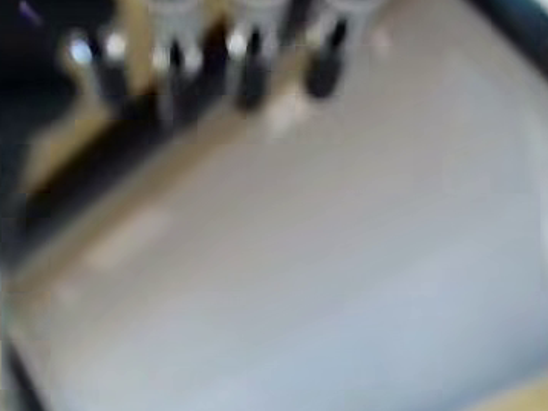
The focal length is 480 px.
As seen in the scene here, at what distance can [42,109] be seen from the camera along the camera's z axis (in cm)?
7.2

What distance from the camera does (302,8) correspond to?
5.80 inches

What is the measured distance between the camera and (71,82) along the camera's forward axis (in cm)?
7.6

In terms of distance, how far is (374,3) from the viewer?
4.25 inches

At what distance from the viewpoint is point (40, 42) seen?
60 mm
